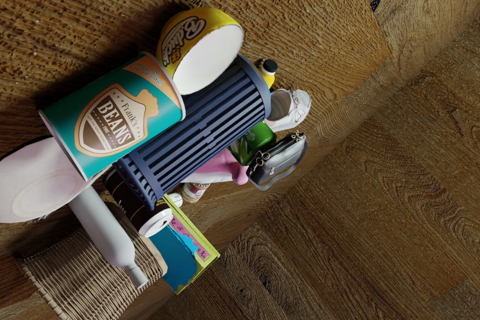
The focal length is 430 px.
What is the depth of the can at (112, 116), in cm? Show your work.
Edge pixels: (59, 145), (169, 75)
True span parallel to the image plane ≈ 16.0 cm
Span in the image = sqrt((169 - 59)^2 + (145 - 75)^2) = 130 px
Depth = focal length * true span / span in the image = 430 * 16.0 / 130 = 52.9 cm
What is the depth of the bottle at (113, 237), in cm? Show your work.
Edge pixels: (78, 194), (144, 285)
True span parallel to the image plane ≈ 19.2 cm
Span in the image = sqrt((144 - 78)^2 + (285 - 194)^2) = 112 px
Depth = focal length * true span / span in the image = 430 * 19.2 / 112 = 73.7 cm
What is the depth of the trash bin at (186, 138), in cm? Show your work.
Edge pixels: (127, 185), (261, 75)
True span parallel to the image plane ≈ 26.5 cm
Span in the image = sqrt((261 - 127)^2 + (185 - 75)^2) = 173 px
Depth = focal length * true span / span in the image = 430 * 26.5 / 173 = 65.9 cm
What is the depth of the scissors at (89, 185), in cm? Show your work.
Edge pixels: (37, 221), (110, 166)
True span parallel to the image plane ≈ 14.9 cm
Span in the image = sqrt((110 - 37)^2 + (221 - 166)^2) = 91 px
Depth = focal length * true span / span in the image = 430 * 14.9 / 91 = 70.4 cm
